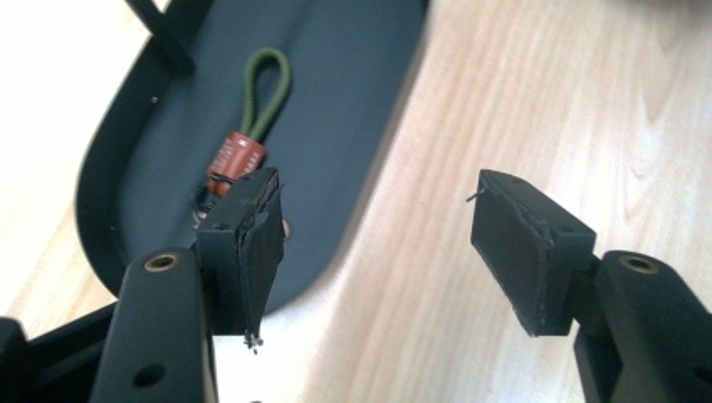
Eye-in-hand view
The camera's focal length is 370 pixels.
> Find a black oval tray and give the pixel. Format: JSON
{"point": [353, 158]}
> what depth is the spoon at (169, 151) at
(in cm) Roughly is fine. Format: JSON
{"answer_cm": null}
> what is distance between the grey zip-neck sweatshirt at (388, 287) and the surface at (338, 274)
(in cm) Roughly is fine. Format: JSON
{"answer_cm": null}
